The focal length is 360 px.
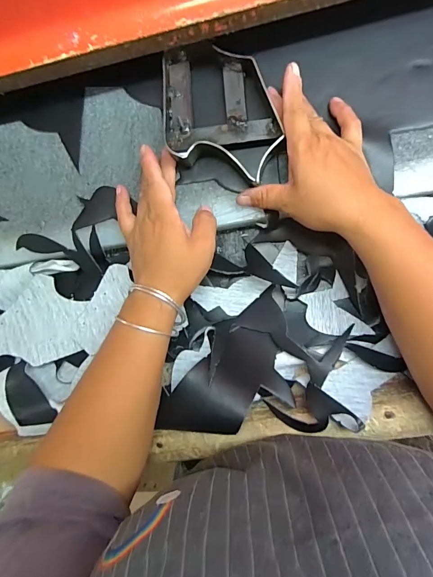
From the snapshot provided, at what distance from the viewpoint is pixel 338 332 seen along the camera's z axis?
0.378m

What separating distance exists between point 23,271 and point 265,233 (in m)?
0.289

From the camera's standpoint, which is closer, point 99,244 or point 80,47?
point 80,47

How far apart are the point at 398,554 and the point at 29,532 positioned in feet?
0.780

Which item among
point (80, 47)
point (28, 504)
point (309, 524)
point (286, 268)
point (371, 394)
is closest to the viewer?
point (309, 524)

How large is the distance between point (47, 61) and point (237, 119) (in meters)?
0.181

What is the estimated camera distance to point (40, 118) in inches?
15.88

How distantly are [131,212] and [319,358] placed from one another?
24.6 centimetres

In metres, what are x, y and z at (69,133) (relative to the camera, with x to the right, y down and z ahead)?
(-0.162, -0.171, 0.398)

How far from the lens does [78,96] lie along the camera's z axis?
39.3 cm

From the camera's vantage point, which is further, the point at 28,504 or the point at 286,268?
the point at 286,268

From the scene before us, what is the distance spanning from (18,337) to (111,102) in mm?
285

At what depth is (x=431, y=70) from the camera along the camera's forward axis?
1.130 feet

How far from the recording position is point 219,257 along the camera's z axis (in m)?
0.416

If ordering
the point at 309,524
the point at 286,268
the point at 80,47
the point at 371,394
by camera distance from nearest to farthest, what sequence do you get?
the point at 309,524 < the point at 80,47 < the point at 371,394 < the point at 286,268

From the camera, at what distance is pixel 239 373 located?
357 millimetres

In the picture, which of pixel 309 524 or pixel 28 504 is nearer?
pixel 309 524

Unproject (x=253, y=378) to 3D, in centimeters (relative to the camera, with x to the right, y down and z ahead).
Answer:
(3.6, 8.9, 35.7)

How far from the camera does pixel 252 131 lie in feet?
1.167

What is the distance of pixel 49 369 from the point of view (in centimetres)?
42.4

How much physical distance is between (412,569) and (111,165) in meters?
0.404

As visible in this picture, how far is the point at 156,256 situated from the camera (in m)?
0.337

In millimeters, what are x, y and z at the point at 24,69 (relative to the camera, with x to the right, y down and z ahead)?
(-179, -204, 336)
